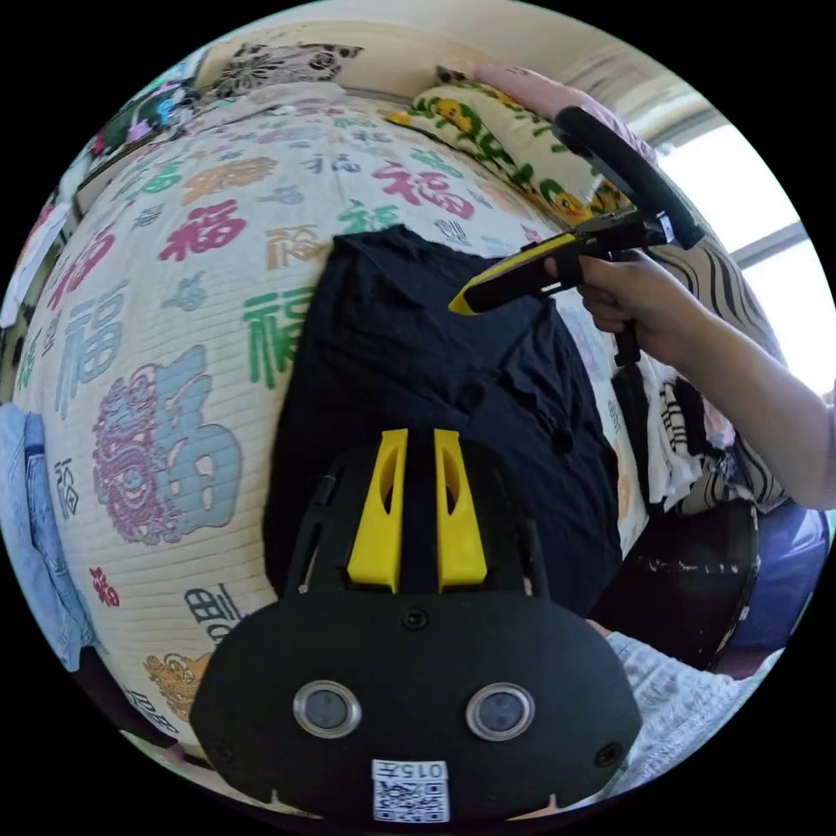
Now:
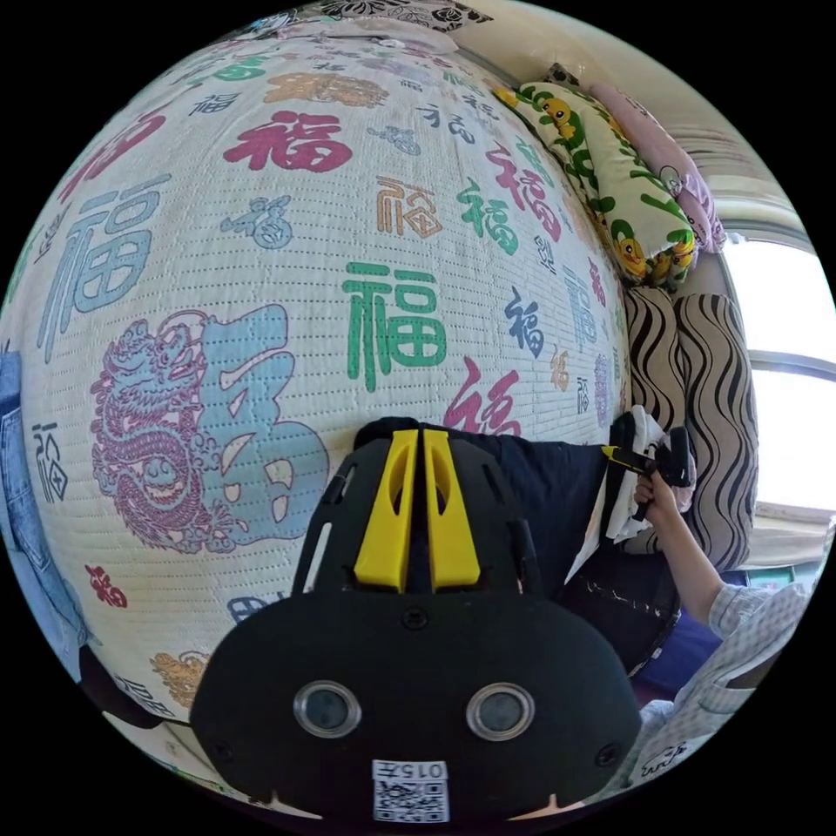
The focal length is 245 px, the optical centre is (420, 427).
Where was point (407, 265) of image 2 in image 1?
[293, 285]
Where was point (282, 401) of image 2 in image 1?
[204, 410]
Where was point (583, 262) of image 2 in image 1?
[512, 230]
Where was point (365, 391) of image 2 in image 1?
[266, 389]
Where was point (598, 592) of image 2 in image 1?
[663, 568]
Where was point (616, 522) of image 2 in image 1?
[656, 483]
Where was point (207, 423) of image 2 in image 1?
[159, 437]
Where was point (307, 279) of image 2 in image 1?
[217, 322]
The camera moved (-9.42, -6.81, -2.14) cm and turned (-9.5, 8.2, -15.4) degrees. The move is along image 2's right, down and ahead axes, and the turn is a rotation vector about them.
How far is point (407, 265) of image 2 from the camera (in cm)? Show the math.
Same point in image 1: (293, 285)
Lens distortion: too large to triangulate
Estimated depth ≈ 17.4 cm
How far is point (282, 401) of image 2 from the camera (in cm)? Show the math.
Same point in image 1: (204, 410)
Lens distortion: too large to triangulate
Estimated depth ≈ 13.8 cm
